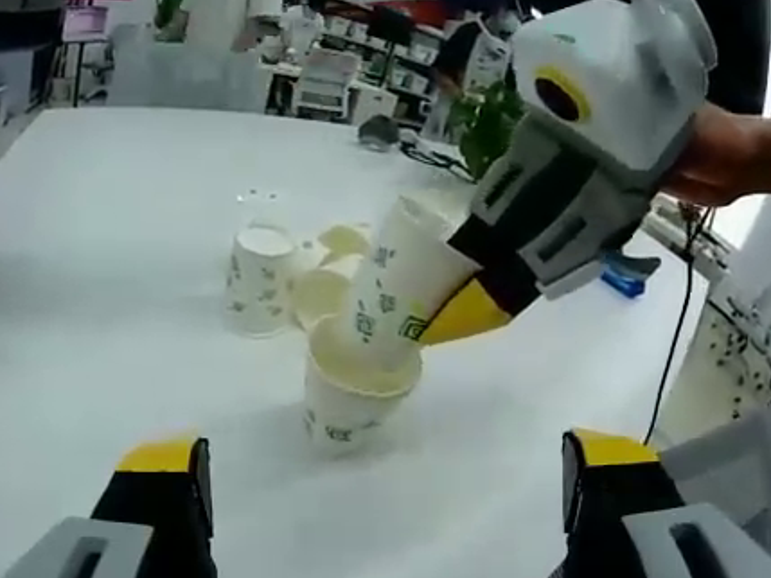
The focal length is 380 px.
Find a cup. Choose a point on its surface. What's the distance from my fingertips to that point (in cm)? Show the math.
Where the fingertips would meet: pixel (377, 410), depth ≈ 12.4 cm
Cup: pixel (351, 399), depth ≈ 21.5 cm
Ahead = object depth - fingertip depth = 21.5 - 12.4 = 9.1 cm
Right of the fingertips ≈ -1.7 cm
Down from the fingertips ≈ 3.0 cm
Straight-line distance = sqrt(ahead^2 + right^2 + down^2) = sqrt(9.1^2 + (-1.7)^2 + 3.0^2) = 9.7 cm
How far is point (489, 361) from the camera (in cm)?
41.1
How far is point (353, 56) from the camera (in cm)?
264.9
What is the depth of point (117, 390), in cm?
23.2
